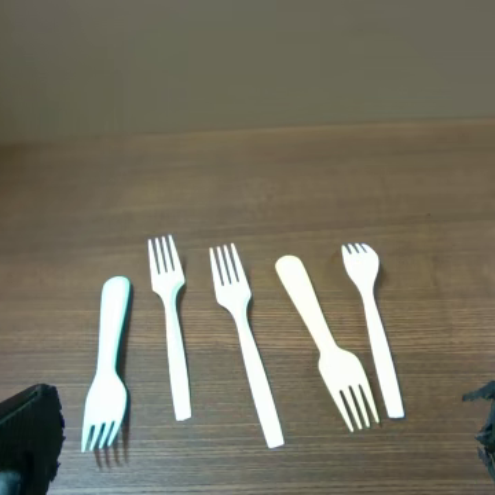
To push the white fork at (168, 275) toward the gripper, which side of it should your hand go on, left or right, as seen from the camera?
left
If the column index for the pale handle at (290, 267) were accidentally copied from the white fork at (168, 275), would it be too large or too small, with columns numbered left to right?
too small
